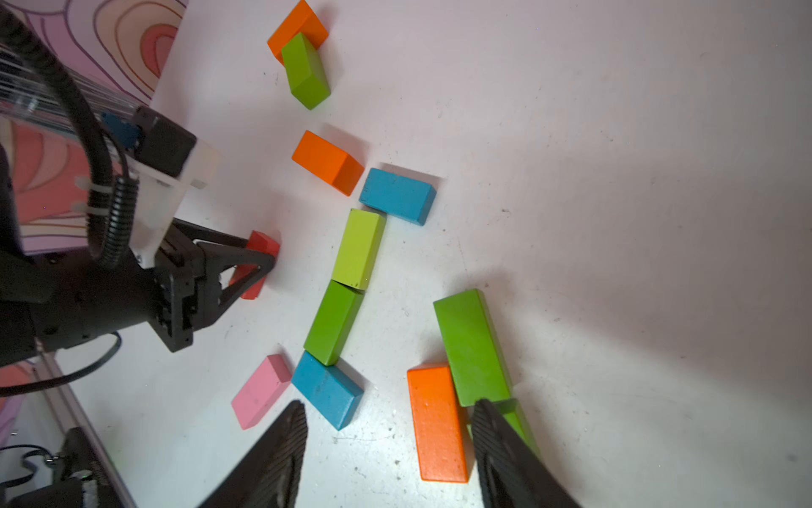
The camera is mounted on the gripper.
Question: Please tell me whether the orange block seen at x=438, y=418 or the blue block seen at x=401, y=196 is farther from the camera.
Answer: The blue block is further away.

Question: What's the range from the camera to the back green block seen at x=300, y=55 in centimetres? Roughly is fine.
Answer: I'd estimate 29 cm.

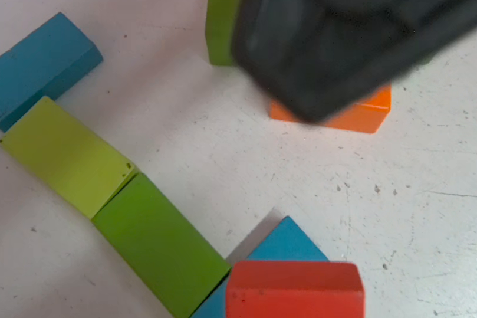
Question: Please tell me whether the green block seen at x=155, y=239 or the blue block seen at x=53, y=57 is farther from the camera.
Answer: The blue block is further away.

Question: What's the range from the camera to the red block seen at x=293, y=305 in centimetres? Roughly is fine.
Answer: I'd estimate 8 cm.

